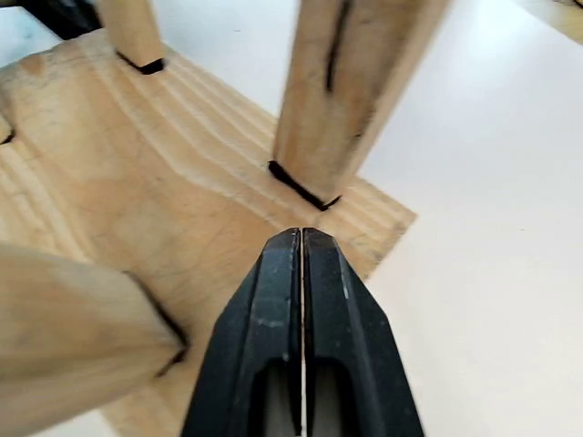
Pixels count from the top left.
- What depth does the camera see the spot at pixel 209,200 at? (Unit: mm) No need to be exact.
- ~144 millimetres
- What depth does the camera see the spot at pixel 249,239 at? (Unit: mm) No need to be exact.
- ~133 millimetres
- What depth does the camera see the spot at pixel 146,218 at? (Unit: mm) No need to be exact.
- ~139 millimetres
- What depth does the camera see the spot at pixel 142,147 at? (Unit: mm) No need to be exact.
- ~161 millimetres
